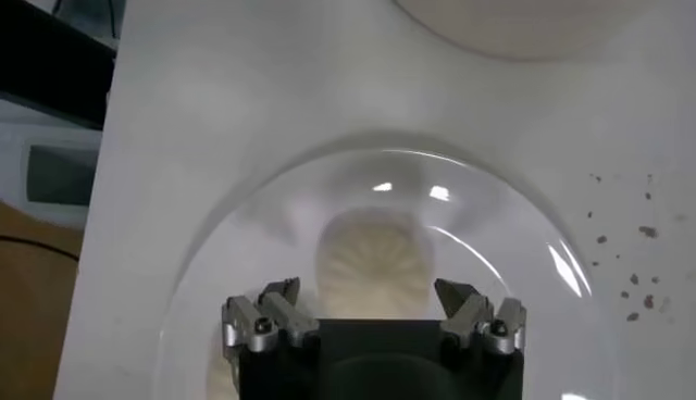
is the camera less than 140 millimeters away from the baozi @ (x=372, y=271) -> nope
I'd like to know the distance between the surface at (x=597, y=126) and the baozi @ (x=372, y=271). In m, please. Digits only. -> 0.229
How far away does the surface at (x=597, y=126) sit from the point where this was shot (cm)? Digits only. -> 30.2
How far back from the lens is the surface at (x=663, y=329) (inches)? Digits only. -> 11.2
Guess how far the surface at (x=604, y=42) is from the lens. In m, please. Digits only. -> 0.312
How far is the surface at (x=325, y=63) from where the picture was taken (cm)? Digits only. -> 29.4
